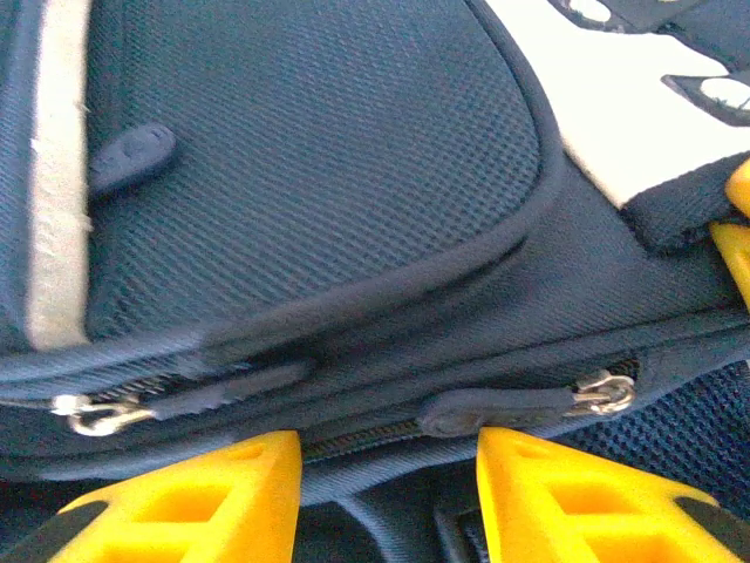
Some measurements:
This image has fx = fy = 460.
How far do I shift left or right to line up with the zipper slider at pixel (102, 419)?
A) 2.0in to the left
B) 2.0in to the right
A
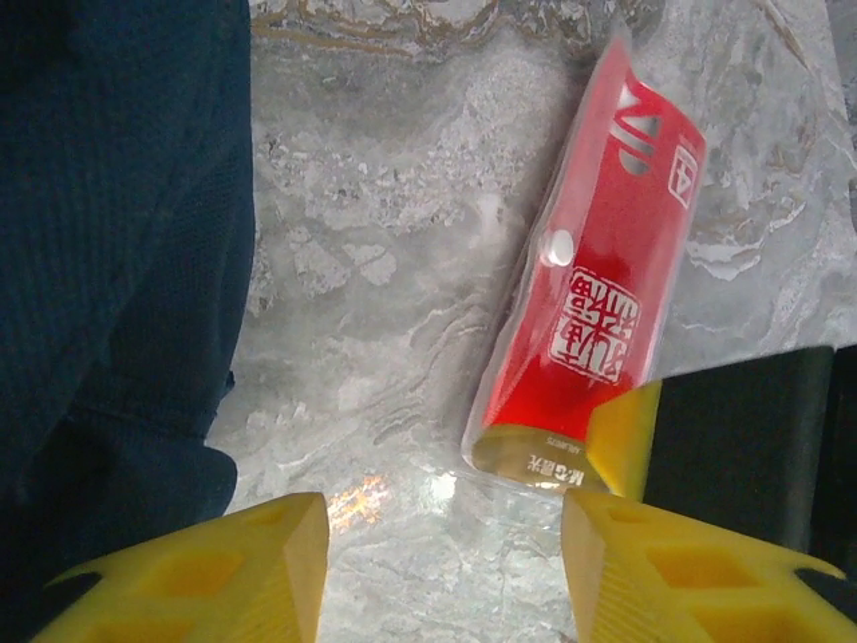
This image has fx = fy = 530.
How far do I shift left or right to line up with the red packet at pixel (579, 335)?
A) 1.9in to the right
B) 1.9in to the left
A
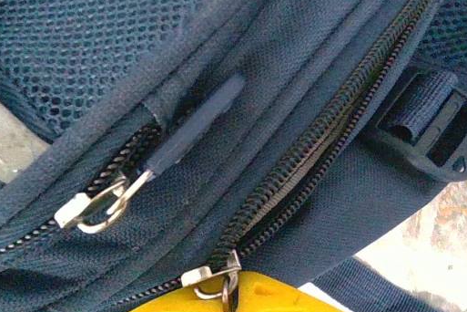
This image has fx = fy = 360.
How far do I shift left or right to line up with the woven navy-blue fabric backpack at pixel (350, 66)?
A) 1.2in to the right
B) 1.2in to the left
A
